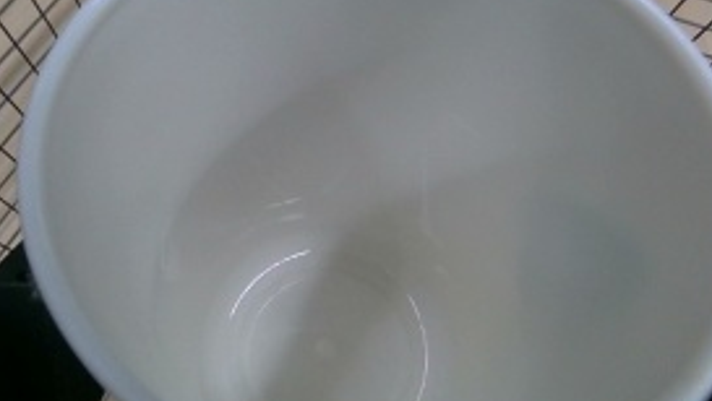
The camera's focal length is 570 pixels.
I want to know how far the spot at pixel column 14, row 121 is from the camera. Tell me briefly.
Estimated at 24.4 cm.
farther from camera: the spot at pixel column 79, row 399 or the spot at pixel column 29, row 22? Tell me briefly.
the spot at pixel column 29, row 22
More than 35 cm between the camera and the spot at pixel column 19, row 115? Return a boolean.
False
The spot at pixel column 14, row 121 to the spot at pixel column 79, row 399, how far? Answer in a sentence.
I get 21.7 cm.
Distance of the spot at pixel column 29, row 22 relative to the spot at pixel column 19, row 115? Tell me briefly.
5.3 cm
